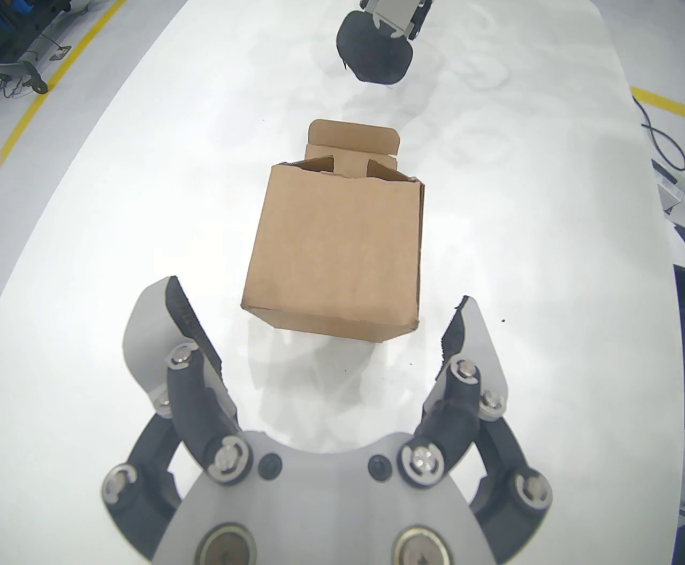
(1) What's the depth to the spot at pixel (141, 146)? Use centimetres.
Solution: 24.7 centimetres
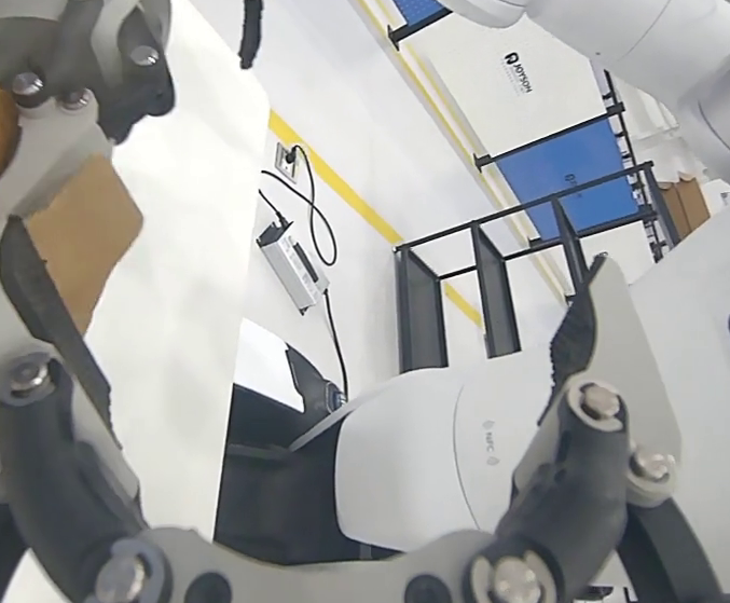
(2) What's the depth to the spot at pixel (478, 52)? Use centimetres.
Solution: 338.1 centimetres
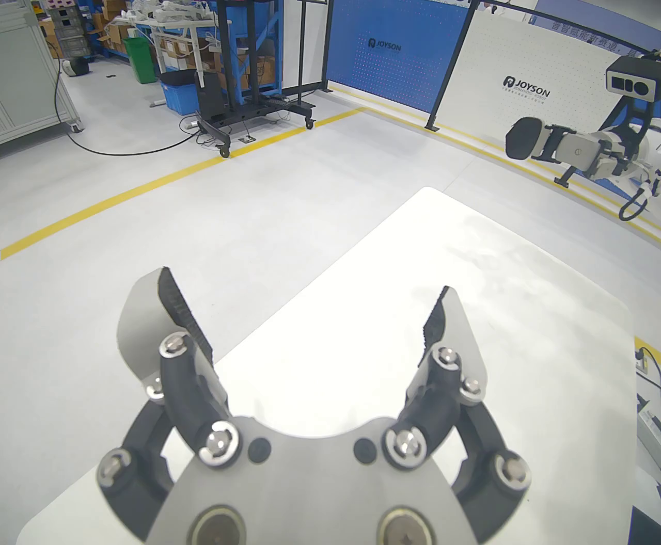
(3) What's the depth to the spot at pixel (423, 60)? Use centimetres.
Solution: 244.3 centimetres
